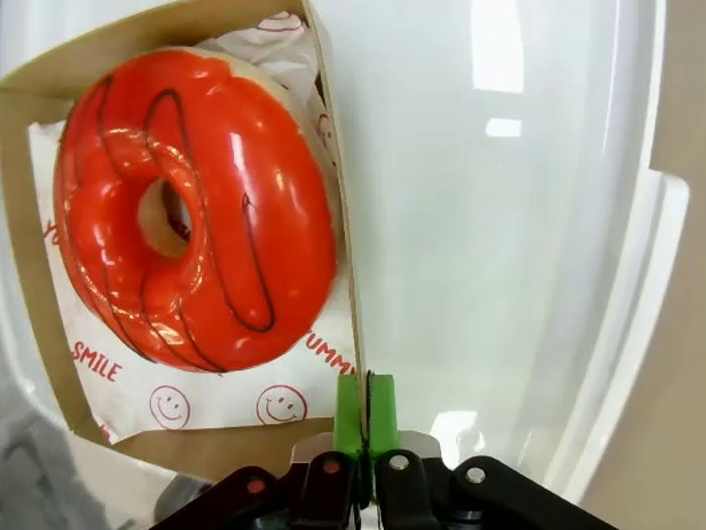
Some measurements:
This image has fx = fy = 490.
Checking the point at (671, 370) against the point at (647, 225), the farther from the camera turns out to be the point at (671, 370).
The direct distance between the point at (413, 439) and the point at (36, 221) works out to 14.2cm.
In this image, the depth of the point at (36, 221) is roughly 14.5cm.
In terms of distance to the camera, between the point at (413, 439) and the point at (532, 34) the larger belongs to the point at (532, 34).
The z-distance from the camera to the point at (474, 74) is 15.1cm.
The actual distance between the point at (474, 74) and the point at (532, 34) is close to 2.5cm.
